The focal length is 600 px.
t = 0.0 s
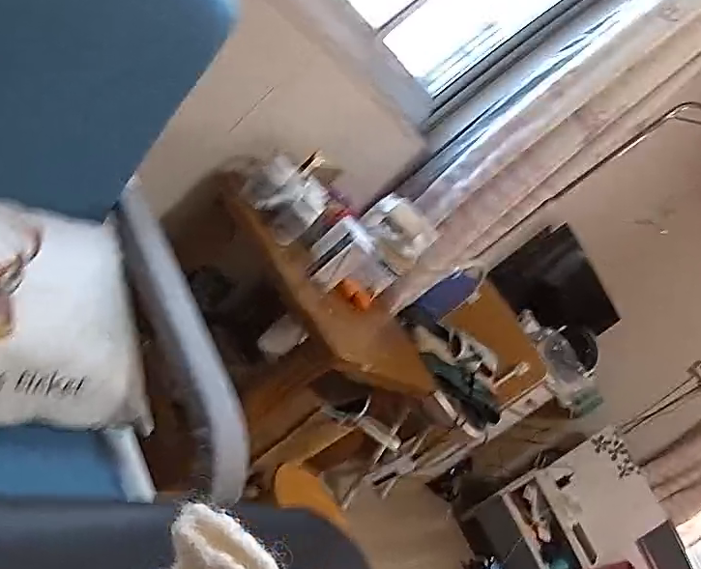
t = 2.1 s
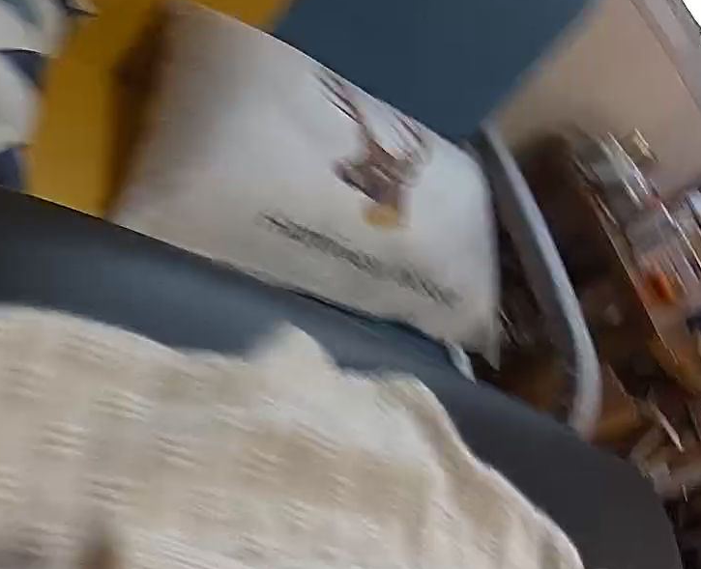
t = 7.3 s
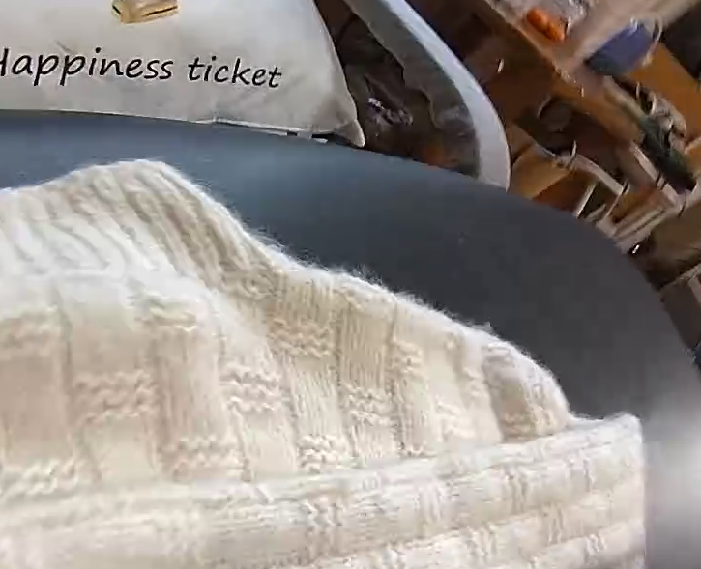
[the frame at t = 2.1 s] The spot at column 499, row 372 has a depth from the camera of 0.87 m.
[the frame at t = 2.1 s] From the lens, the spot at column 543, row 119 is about 1.28 m away.
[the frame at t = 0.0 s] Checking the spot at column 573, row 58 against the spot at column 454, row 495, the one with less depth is the spot at column 573, row 58.
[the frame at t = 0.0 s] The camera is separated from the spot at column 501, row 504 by 2.61 m.
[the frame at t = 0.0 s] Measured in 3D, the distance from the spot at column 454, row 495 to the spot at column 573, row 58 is 2.11 m.
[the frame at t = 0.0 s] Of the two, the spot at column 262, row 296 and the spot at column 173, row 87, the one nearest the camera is the spot at column 173, row 87.
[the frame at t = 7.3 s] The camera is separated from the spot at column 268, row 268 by 0.18 m.
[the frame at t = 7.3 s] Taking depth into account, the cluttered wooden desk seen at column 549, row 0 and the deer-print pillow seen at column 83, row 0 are 0.93 m apart.
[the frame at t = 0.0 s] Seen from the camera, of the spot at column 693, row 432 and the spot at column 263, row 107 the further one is the spot at column 693, row 432.
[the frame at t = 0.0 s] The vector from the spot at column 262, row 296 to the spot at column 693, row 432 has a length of 2.35 m.
